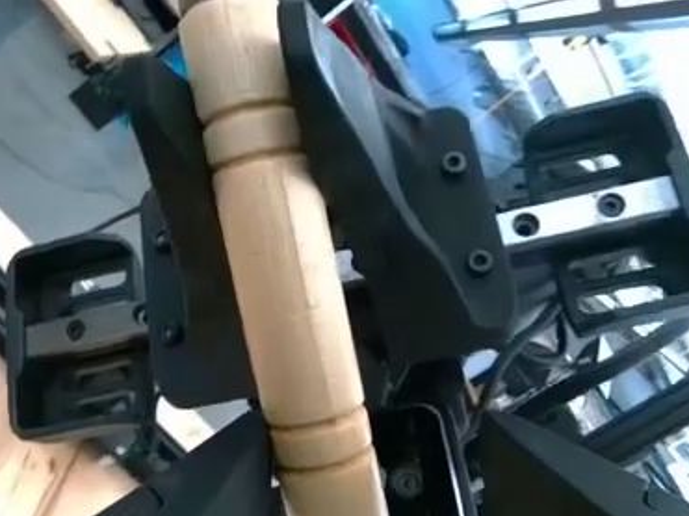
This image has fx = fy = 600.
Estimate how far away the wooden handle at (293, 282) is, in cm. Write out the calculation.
True size ≈ 1.7 cm
Edges: (236, 295), (337, 273)
Size in the image = √((337 − 236)² + (295 − 273)²) = 103 px
Depth = focal length × true size / size in the image = 600 × 1.7 / 103 = 9.9 cm
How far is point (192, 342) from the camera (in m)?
0.14
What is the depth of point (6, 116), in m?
2.66
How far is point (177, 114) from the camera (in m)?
0.09
